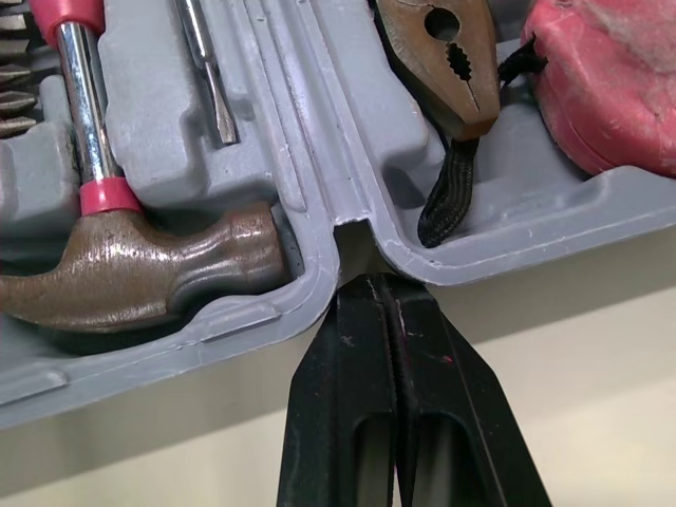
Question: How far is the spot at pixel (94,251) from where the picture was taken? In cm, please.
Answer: 9.1 cm

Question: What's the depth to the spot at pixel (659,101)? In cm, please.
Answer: 8.4 cm

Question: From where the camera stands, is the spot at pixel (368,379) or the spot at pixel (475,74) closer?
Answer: the spot at pixel (368,379)

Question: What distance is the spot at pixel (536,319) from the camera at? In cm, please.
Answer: 10.9 cm

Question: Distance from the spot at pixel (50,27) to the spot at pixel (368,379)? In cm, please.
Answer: 11.8 cm

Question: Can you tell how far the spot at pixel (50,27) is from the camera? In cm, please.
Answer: 10.5 cm

